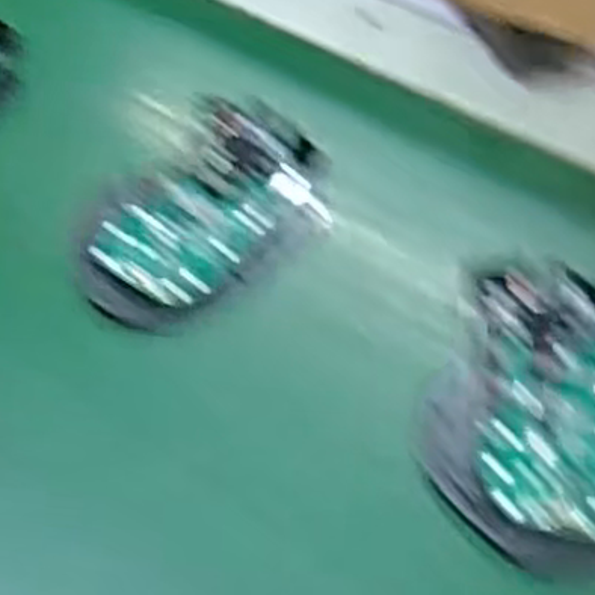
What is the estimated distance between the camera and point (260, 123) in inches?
17.90

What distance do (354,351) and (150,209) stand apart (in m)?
0.096

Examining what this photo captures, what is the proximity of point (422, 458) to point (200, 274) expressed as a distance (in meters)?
0.107

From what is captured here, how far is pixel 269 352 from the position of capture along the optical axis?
0.415 m

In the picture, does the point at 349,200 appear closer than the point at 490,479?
No

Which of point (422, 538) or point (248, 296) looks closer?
point (422, 538)

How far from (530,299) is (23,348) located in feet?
0.610

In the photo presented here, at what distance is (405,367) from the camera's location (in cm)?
41.6

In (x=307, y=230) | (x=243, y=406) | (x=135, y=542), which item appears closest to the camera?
(x=135, y=542)

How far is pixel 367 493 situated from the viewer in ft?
1.264

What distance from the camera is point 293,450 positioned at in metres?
0.394

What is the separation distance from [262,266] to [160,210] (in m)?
0.045

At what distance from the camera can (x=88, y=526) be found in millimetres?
367

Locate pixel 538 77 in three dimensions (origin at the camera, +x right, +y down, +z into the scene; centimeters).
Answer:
(10.9, -10.0, 50.8)

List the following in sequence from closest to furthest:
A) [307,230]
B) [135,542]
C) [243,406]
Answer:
[135,542] < [243,406] < [307,230]

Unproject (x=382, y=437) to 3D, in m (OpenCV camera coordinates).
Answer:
(0.030, 0.049, 0.398)

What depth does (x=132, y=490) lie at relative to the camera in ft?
1.234

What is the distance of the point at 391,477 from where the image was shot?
388 millimetres

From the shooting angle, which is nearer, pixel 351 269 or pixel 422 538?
pixel 422 538

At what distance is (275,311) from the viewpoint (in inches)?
16.73

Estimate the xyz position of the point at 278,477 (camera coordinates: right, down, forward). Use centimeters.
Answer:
(-0.7, 6.2, 38.7)

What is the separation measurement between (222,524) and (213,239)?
4.47 inches

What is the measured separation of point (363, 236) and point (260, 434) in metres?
0.098
